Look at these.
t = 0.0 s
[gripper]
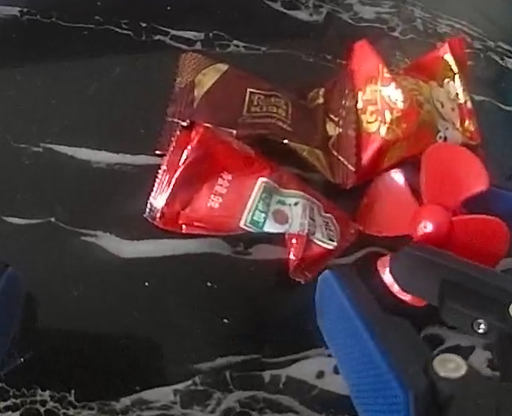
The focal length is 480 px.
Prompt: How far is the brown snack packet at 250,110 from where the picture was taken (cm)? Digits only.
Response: 15.8

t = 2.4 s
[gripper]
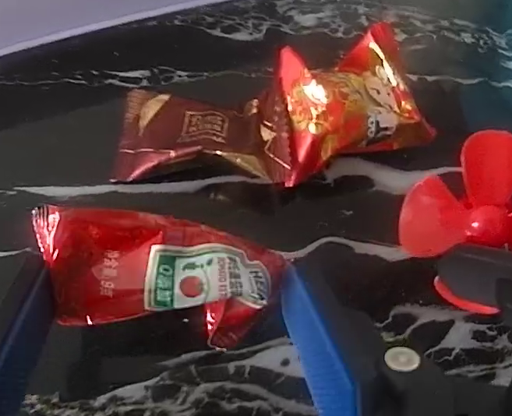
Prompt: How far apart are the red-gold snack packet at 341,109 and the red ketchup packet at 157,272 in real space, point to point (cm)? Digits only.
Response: 9.3

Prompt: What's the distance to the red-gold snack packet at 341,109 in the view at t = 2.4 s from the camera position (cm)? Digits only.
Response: 16.5

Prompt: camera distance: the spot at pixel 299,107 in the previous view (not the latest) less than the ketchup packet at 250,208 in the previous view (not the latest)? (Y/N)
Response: N

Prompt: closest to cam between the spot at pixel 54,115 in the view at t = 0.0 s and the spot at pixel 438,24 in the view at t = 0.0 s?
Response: spot at pixel 54,115 in the view at t = 0.0 s

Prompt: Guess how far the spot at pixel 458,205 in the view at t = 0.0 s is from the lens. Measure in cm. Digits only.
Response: 14.7

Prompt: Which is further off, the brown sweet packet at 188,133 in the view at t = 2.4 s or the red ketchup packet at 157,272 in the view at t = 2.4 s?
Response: brown sweet packet

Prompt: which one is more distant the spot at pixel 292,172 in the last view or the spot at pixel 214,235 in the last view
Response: spot at pixel 292,172 in the last view

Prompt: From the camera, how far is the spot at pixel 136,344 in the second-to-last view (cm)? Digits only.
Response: 13.5

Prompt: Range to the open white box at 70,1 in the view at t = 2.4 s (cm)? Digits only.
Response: 18.3

